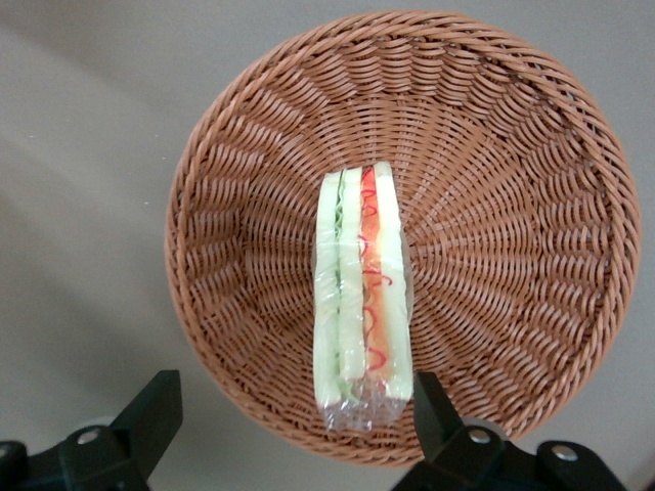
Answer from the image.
> how long the sandwich in real life
A rough figure will do.
~6in
> Between the basket and the sandwich, which is at greater depth?
the basket
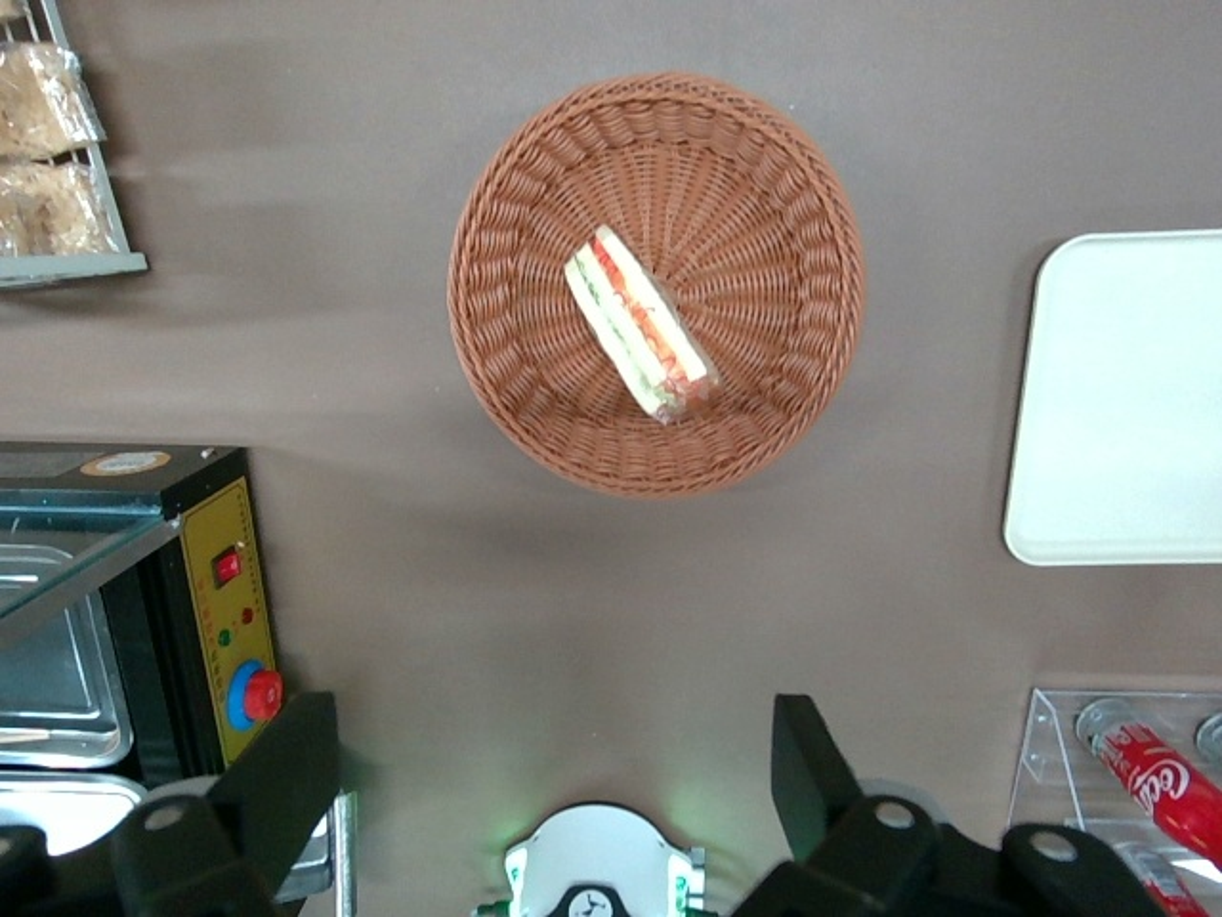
> Between the tray and the sandwich, which is at greater depth?
the tray
